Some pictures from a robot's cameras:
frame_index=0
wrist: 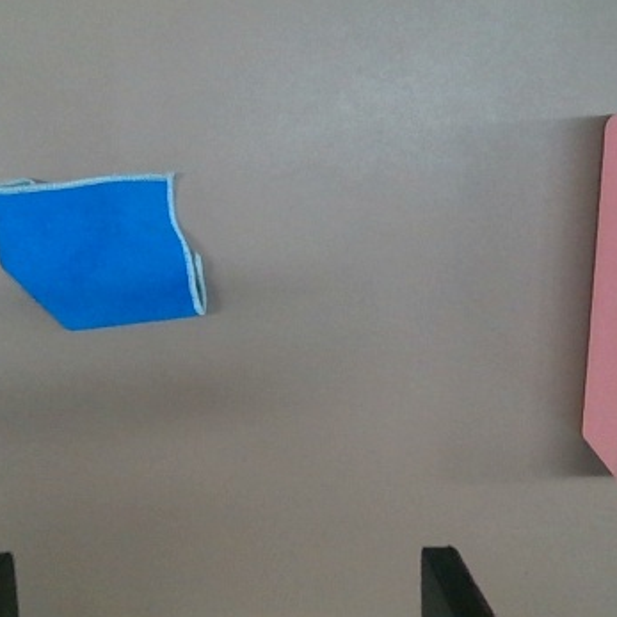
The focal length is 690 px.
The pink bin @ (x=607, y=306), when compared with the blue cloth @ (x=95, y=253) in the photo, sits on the right.
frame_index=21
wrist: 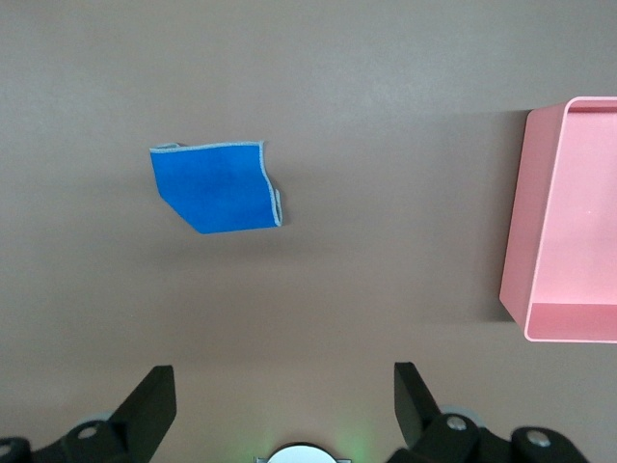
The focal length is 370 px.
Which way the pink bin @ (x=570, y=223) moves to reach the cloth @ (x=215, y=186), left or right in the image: left.
